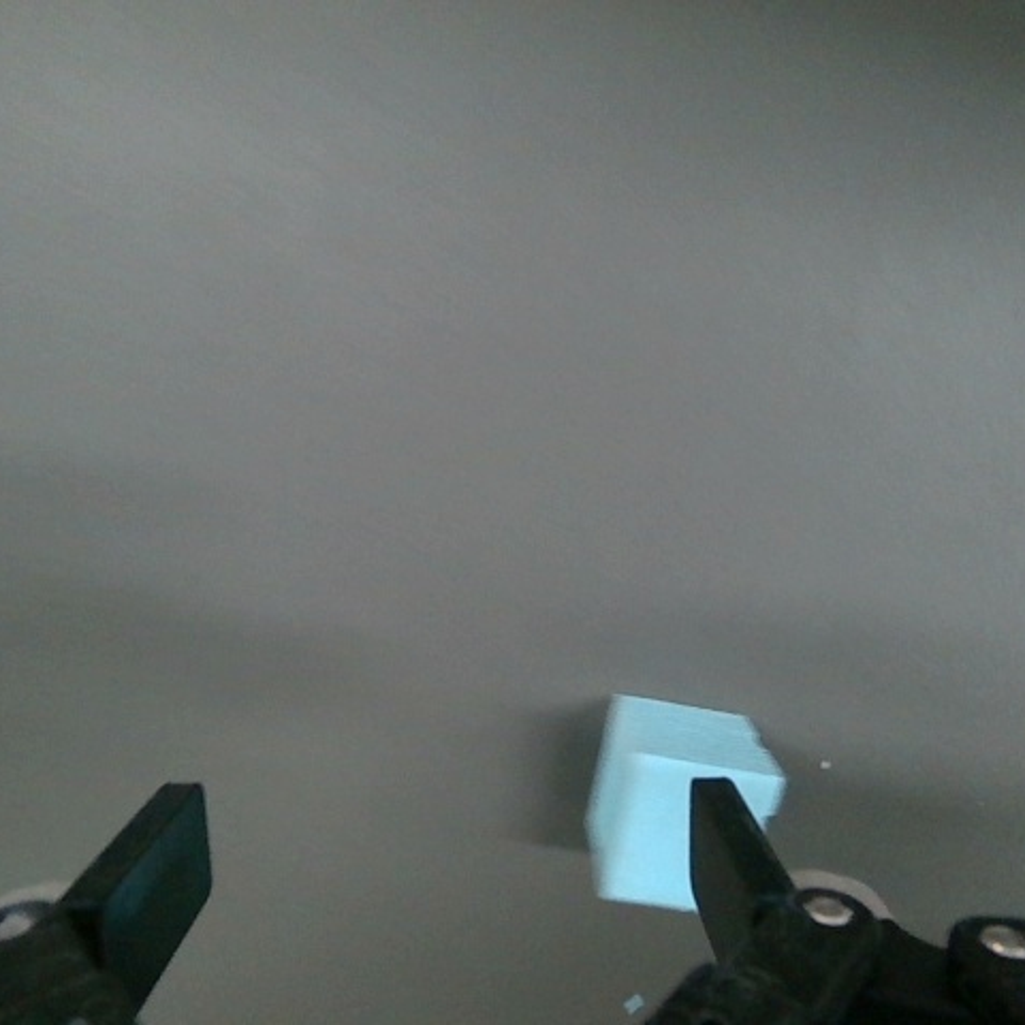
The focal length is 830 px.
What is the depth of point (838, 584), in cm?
35.9
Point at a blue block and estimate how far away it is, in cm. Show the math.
Pixel: (660, 746)
Edges: (666, 905), (702, 710)
Apparent size = sqrt((702 - 666)^2 + (905 - 710)^2) = 198 px
Physical size ≈ 8.4 cm
Depth = focal length * physical size / apparent size = 830 * 8.4 / 198 = 35.2 cm
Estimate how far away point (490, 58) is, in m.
0.326
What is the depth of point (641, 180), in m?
0.333
